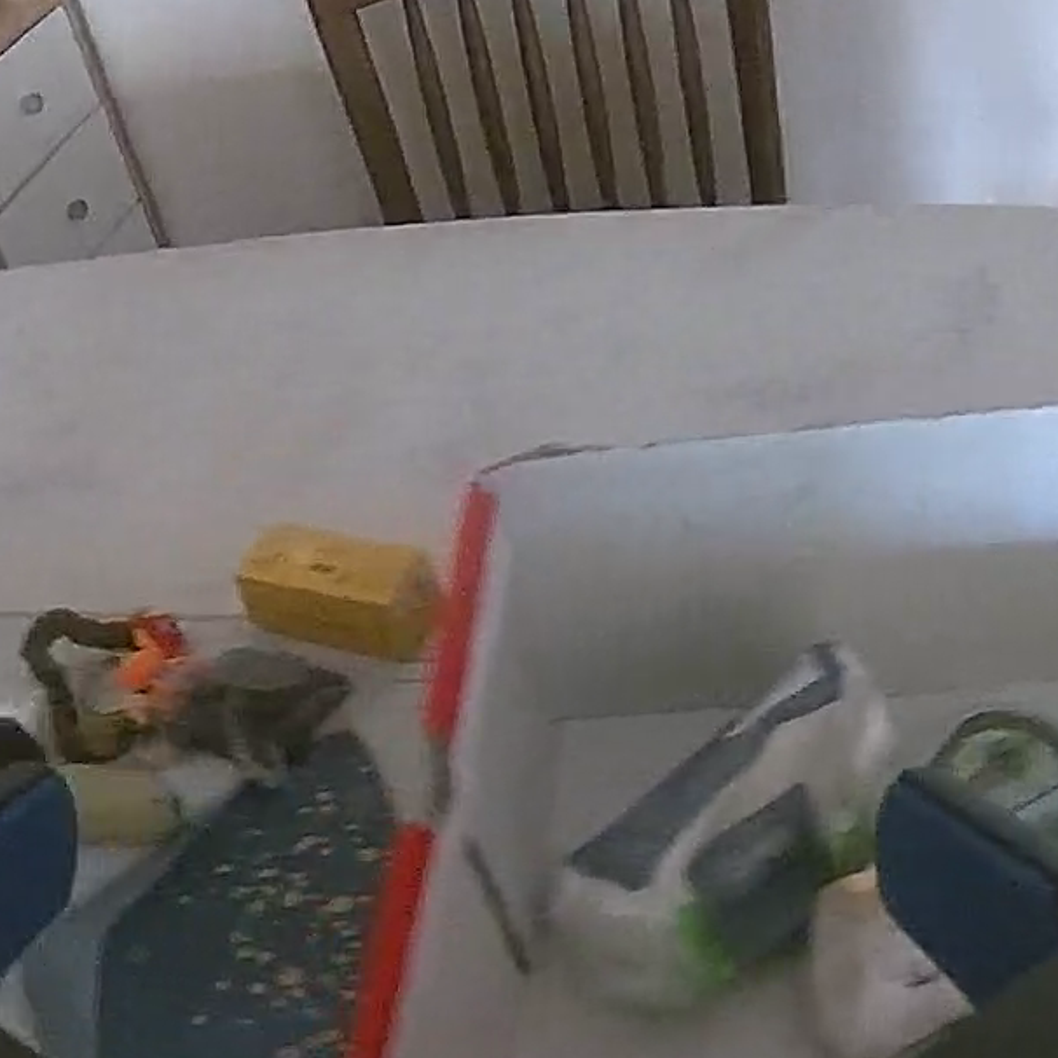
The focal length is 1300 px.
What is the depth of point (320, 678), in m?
0.461
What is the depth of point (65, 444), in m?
0.638
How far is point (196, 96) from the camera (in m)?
1.434
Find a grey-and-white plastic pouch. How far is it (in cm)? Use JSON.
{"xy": [723, 826], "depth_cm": 32.0}
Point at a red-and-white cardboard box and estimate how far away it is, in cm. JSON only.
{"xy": [950, 494], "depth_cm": 35.7}
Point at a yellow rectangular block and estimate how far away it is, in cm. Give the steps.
Pixel: (339, 590)
Edge pixels: (327, 646), (348, 535)
Size in pixels = √((348 − 327)² + (646 − 535)²) = 113 px
Real size ≈ 4.2 cm
Distance = focal length × real size / size in pixels = 1300 × 4.2 / 113 = 48.3 cm
